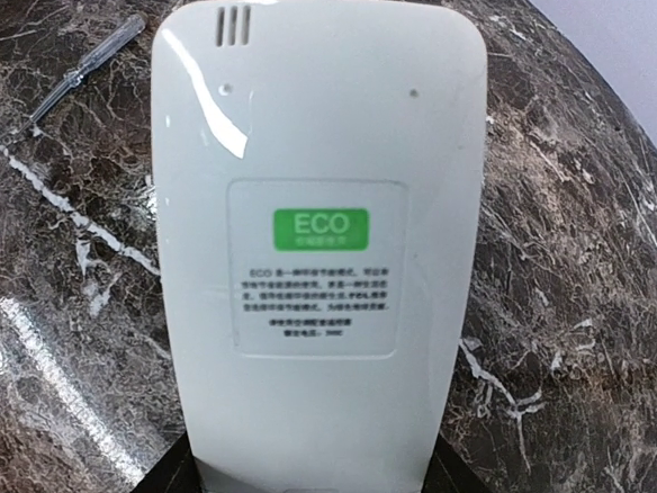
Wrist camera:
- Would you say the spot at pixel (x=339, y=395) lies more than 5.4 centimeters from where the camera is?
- Yes.
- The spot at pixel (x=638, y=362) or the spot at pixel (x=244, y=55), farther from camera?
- My answer is the spot at pixel (x=638, y=362).
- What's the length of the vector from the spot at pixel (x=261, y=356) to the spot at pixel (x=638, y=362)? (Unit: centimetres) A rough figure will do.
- Best guess: 34 centimeters.
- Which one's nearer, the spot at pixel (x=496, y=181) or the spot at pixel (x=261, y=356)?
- The spot at pixel (x=261, y=356) is in front.
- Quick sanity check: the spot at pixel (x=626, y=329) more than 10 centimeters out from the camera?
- Yes.
